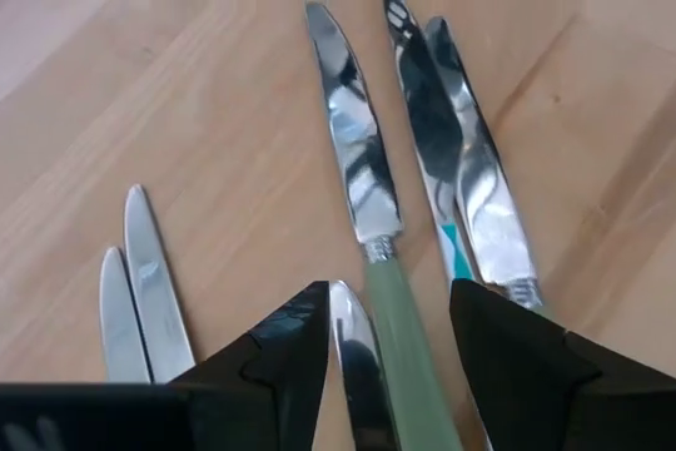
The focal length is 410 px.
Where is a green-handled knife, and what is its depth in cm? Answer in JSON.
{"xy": [408, 365], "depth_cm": 12.8}
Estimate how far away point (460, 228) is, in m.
0.140
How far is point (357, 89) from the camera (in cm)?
16.4
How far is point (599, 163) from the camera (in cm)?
14.6
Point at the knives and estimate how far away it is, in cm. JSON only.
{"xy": [353, 139], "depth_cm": 15.7}
